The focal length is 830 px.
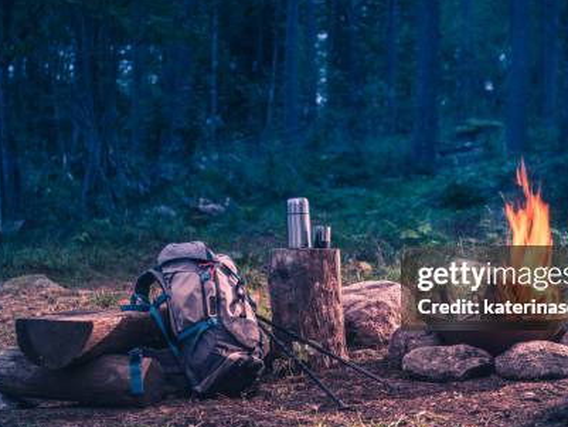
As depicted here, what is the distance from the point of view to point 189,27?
1365cm

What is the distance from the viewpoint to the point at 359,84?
2780cm

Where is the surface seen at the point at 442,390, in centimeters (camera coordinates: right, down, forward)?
(104, 116, 539)

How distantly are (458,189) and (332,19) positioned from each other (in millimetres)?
17027

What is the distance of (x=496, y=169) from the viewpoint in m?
14.8

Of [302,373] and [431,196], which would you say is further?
[431,196]

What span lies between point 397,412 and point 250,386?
3.49 ft

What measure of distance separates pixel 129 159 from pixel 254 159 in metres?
4.18

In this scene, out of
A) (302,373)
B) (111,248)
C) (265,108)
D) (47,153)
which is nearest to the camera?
(302,373)

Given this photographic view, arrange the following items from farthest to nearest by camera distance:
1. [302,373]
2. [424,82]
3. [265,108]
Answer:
[265,108], [424,82], [302,373]

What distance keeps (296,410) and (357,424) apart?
0.57 metres

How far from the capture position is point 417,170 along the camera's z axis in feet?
59.8

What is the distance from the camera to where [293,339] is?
19.6 feet

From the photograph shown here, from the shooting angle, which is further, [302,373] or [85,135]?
[85,135]

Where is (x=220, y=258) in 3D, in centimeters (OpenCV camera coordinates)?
(-44, 32, 580)

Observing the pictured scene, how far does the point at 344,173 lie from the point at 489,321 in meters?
12.3

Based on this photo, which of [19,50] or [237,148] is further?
[237,148]

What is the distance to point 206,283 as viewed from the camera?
17.7ft

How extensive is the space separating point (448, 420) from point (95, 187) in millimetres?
9777

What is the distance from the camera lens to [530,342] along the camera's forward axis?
574 cm

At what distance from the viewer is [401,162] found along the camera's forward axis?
19086mm

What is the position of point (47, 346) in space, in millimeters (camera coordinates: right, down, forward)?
(-1386, 780, 4941)

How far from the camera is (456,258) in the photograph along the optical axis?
8169 mm
